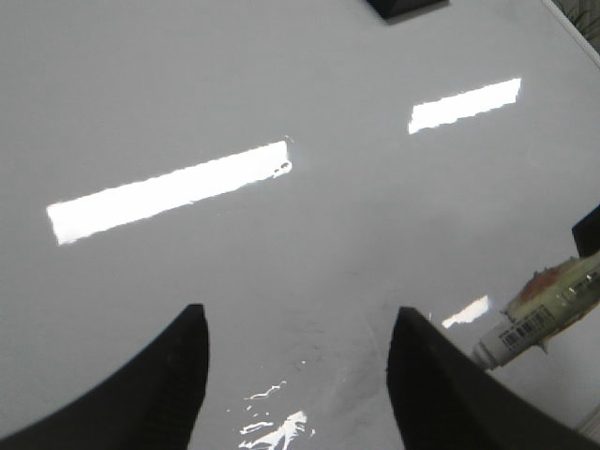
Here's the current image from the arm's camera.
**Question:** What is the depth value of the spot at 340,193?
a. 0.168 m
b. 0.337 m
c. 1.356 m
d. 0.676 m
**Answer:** b

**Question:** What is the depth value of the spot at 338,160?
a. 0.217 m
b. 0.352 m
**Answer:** b

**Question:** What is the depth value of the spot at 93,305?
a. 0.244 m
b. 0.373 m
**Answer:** a

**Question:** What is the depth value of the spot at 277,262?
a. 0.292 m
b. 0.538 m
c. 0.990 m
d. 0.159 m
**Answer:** a

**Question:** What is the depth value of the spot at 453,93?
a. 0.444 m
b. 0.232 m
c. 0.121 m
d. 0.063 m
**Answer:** a

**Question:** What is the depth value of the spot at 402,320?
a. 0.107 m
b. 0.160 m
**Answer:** a

